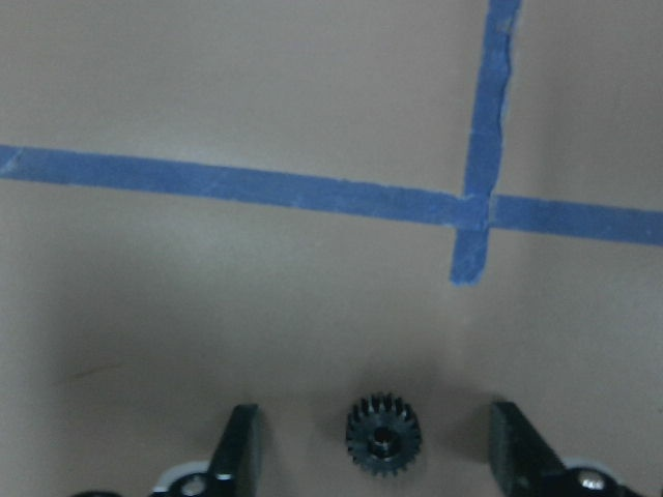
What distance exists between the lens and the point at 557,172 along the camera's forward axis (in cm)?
13.9

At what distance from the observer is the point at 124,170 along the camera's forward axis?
143 mm

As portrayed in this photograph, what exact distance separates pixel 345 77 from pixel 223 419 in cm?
11.0

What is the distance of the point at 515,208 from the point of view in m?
0.141

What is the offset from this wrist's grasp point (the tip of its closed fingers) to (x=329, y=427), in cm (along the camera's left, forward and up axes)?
(1.4, -1.2, 0.3)

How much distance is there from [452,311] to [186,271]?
3.18 inches

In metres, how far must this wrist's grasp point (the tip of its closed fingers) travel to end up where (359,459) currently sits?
0.020

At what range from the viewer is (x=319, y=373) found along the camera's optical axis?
0.483ft

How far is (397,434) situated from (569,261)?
72 millimetres

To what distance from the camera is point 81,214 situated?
145 mm

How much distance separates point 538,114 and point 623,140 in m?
0.026

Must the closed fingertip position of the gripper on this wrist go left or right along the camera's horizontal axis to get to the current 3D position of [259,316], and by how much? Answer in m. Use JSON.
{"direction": "left", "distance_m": 0.035}

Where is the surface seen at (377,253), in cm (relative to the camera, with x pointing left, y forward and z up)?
(-1.3, 14.3, -0.1)

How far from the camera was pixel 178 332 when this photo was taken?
0.147 m

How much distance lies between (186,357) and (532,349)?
4.14 inches

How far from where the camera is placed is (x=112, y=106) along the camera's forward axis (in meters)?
0.142

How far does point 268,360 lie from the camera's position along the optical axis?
5.80 inches

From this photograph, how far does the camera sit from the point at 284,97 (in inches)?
5.51

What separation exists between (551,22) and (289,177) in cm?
8.7

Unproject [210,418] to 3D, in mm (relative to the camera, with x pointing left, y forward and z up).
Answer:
(38, 150, -52)

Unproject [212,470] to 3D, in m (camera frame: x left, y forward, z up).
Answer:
(0.029, 0.115, -0.053)
